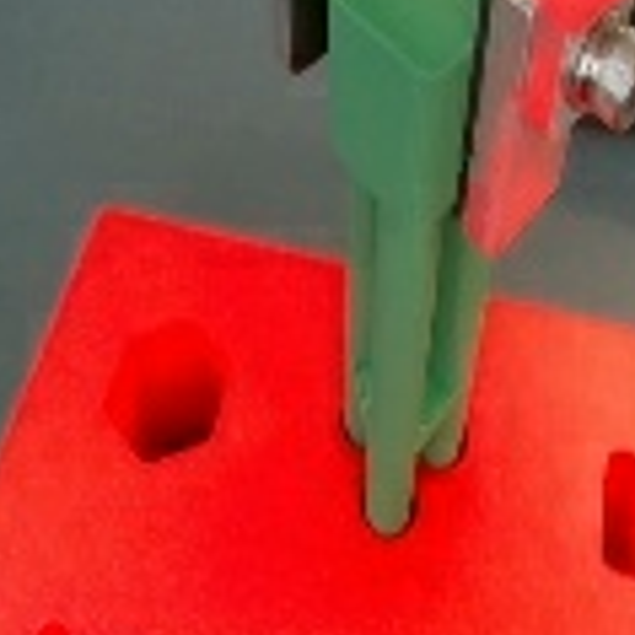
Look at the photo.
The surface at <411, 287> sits 5.5 inches from the camera.
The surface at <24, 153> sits 13.7 inches from the camera.
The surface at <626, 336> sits 9.3 inches from the camera.
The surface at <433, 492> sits 8.6 inches from the camera.
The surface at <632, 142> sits 12.9 inches from the camera.
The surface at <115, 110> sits 14.0 inches from the camera.
